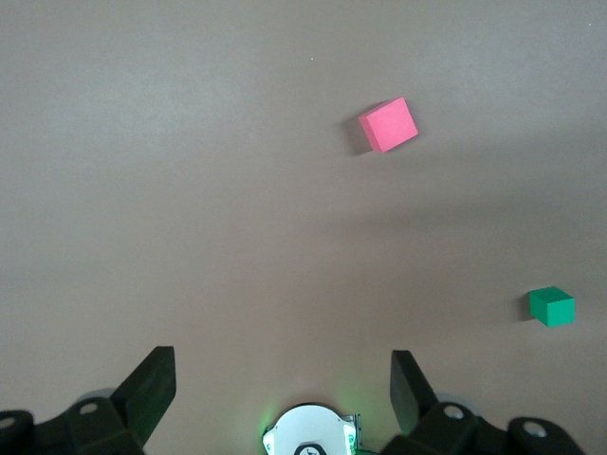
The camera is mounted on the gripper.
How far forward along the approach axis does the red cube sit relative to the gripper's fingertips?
38.7 cm ahead.
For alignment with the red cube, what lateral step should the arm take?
13.0 cm right, more or less.
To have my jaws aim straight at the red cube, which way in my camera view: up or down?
Up, in the camera frame.
